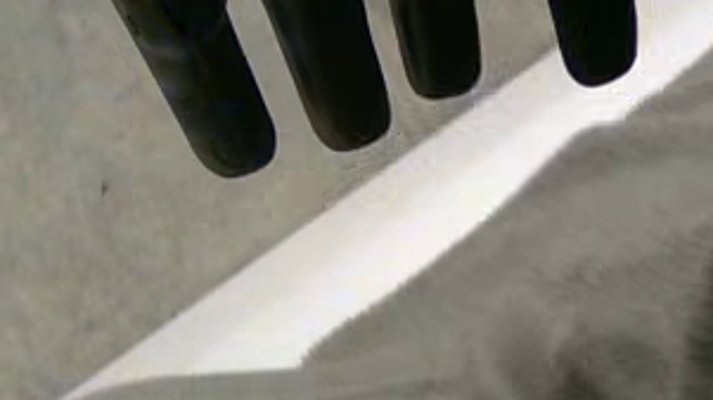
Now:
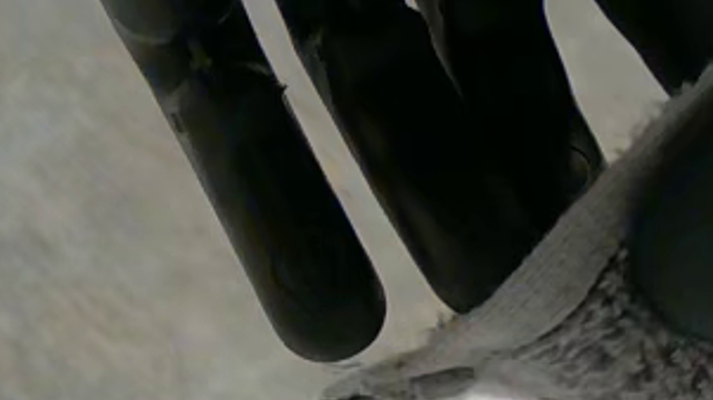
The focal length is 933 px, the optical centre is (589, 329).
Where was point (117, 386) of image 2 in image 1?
out of view
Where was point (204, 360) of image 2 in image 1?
out of view
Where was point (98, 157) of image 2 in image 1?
out of view
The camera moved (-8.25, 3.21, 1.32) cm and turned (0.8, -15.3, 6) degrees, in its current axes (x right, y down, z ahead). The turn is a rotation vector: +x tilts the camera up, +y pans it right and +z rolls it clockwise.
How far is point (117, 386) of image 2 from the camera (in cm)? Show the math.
In image 1: out of view, so can't triangulate
Depth ≈ 64.5 cm
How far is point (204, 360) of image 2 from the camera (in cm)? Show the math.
In image 1: out of view, so can't triangulate
Depth ≈ 65.7 cm
